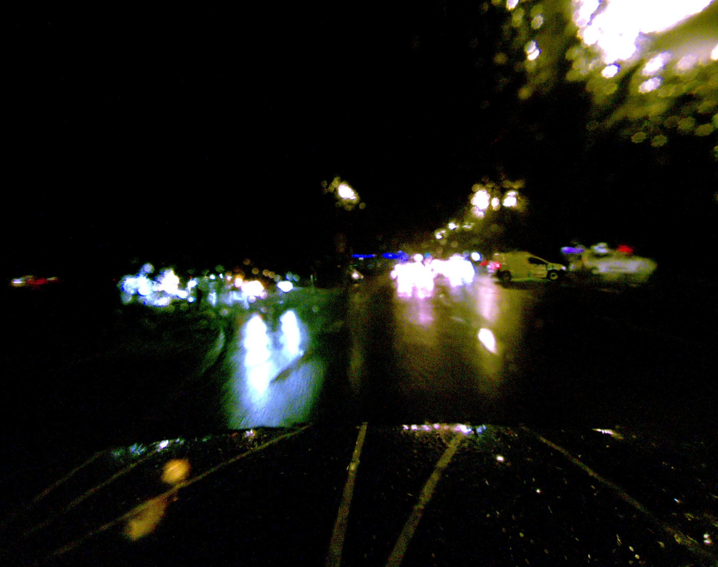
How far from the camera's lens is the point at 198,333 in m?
7.44

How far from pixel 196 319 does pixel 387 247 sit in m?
63.9

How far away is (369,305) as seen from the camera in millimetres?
12505

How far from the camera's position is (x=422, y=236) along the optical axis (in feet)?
146

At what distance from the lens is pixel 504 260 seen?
63.7 feet

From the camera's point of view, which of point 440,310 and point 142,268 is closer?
point 440,310

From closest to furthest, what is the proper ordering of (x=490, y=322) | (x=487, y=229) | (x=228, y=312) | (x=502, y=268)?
(x=490, y=322) → (x=228, y=312) → (x=502, y=268) → (x=487, y=229)

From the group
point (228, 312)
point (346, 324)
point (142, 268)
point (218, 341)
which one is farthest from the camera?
point (142, 268)

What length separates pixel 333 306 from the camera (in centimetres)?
1298

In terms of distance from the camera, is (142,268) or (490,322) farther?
(142,268)

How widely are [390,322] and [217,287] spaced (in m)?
27.0

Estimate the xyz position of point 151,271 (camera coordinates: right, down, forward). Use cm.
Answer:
(-5093, -301, 7612)

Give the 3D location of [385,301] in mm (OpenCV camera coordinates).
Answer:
(1216, 769, 13325)

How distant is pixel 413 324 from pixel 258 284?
7.66 metres

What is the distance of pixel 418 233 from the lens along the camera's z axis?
4442 centimetres

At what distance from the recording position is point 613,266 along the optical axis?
20672 millimetres

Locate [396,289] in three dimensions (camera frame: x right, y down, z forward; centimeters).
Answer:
(234, 35, 1863)

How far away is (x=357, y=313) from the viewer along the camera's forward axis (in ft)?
34.4

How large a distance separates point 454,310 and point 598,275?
57.9ft

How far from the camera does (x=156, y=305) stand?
51.7 feet

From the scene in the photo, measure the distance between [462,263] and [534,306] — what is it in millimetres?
40012

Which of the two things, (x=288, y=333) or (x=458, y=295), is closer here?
(x=288, y=333)

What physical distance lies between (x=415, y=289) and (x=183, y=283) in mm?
18024
